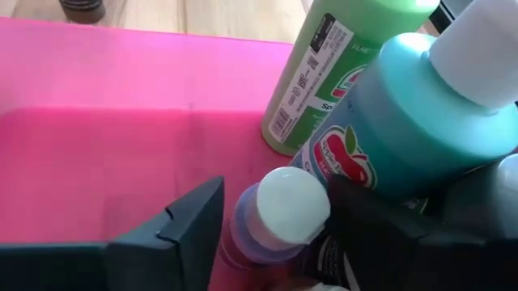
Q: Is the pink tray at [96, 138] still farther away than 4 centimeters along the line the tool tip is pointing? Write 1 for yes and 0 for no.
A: 1
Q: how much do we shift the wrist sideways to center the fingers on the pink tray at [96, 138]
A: left by 126 millimeters
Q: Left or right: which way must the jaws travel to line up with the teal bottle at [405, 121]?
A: right
